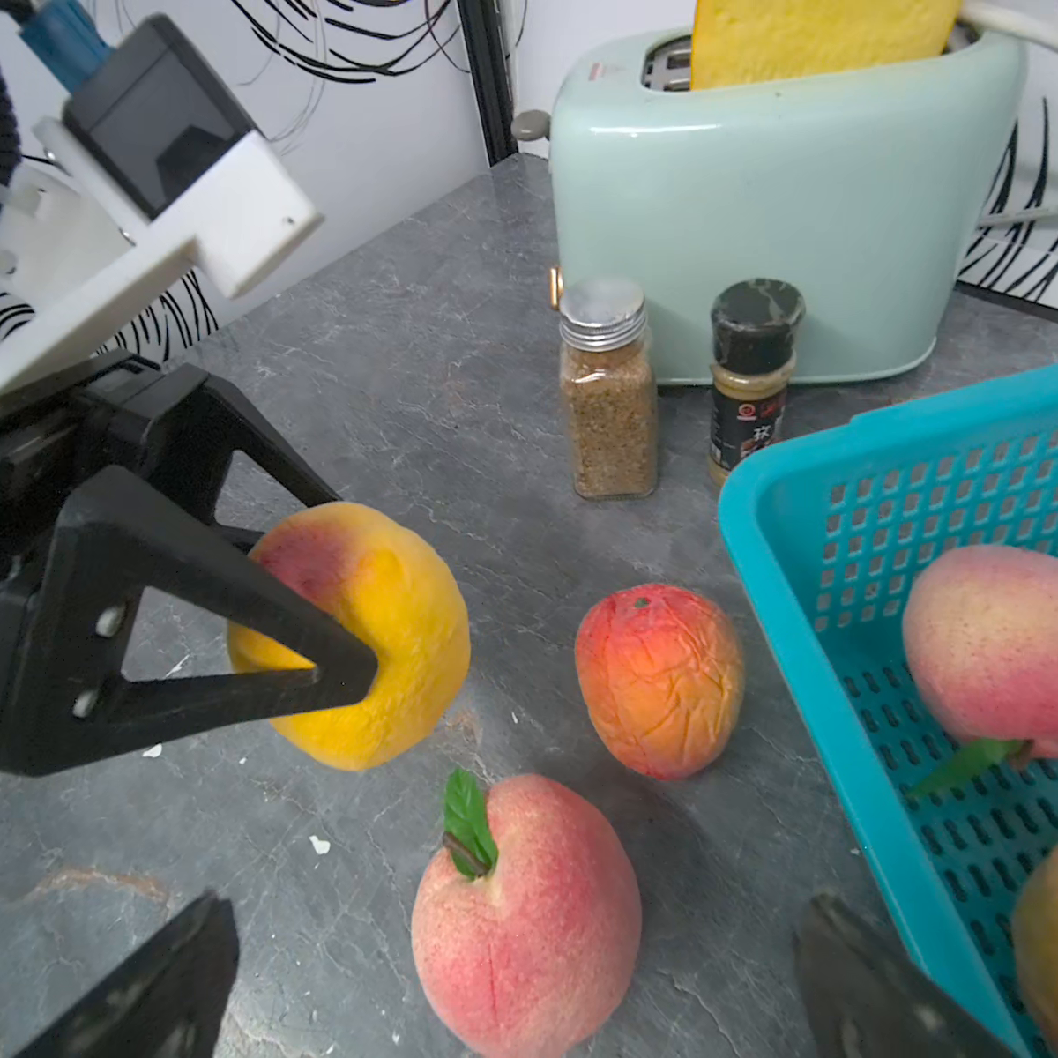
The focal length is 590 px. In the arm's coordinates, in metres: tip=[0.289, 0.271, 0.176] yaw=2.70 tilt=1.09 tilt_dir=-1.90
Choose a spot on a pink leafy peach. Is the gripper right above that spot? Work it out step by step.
Pink leafy peach: at (538, 942)
Spot straight below the gripper: (587, 919)
Gap right in the picture ≈ -0.016 m
Gap up in the picture ≈ -0.006 m
Picture right, in the arm's axes = (cos(yaw), sin(yaw)) = (cos(2.70), sin(2.70)) = (-0.904, 0.427)
Picture up, in the arm's axes = (-sin(yaw), cos(yaw)) = (-0.427, -0.904)
Move = gap right × picture right + gap up × picture up = -0.016 × (-0.904, 0.427) + (-0.006) × (-0.427, -0.904) = (0.017, -0.001) m
Goal = tip + move = (0.289, 0.271) + (0.017, -0.001) = (0.306, 0.270) m
Distance to move = √(0.017² + (-0.001)²) = 0.017 m
Lined up (within 0.02 m)? 0.017 < 0.02, so yes
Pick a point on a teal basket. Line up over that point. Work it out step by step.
Teal basket: at (966, 428)
Spot straight below the gripper: (587, 919)
Gap right in the picture ≈ 0.152 m
Gap up in the picture ≈ 0.144 m
Picture right, in the arm's axes = (cos(yaw), sin(yaw)) = (cos(2.70), sin(2.70)) = (-0.904, 0.427)
Picture up, in the arm's axes = (-sin(yaw), cos(yaw)) = (-0.427, -0.904)
Move = gap right × picture right + gap up × picture up = 0.152 × (-0.904, 0.427) + 0.144 × (-0.427, -0.904) = (-0.199, -0.065) m
Goal = tip + move = (0.289, 0.271) + (-0.199, -0.065) = (0.090, 0.206) m
Distance to move = √((-0.199)² + (-0.065)²) = 0.209 m
Lined up to begin with (within 0.02 m)? 0.209 ≥ 0.02, so no
